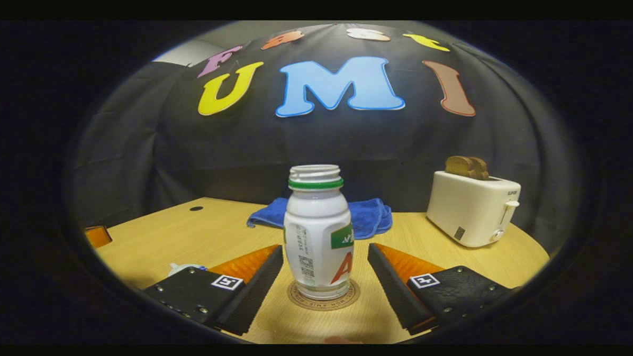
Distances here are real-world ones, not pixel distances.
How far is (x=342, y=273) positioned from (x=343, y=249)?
0.033 m

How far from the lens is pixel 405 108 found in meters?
0.395

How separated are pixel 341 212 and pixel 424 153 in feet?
1.307

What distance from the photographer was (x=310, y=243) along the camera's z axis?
0.400 feet

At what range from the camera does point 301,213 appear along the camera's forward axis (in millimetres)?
123

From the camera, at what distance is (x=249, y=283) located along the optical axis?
0.073 metres

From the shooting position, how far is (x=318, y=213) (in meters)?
0.121

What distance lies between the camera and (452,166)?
284 millimetres

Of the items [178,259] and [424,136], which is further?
[424,136]

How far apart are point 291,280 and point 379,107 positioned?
47.4cm

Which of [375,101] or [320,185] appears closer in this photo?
[320,185]

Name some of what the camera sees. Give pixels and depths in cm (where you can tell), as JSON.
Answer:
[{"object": "blue towel", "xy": [368, 217], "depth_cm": 36.4}, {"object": "toaster", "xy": [471, 209]}, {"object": "bottle", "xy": [318, 233], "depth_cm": 12.0}, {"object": "coaster", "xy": [323, 299], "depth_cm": 14.3}]

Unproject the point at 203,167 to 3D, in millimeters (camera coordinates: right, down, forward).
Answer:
(-464, -63, 610)

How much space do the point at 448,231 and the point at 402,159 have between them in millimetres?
239

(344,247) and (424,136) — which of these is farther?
(424,136)

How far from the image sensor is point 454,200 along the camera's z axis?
253 mm

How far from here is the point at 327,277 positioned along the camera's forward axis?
0.130m

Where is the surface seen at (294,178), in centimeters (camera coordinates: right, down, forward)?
(-1.7, 0.0, 13.0)
